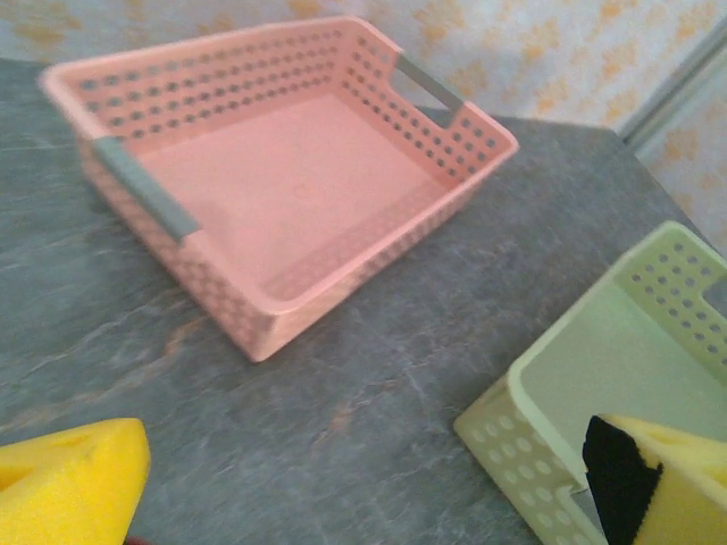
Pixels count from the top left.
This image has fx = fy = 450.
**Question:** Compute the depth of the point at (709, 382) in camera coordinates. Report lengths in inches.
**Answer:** 16.3 inches

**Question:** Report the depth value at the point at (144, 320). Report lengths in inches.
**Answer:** 10.8 inches

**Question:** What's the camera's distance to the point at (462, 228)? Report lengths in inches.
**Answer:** 16.8 inches

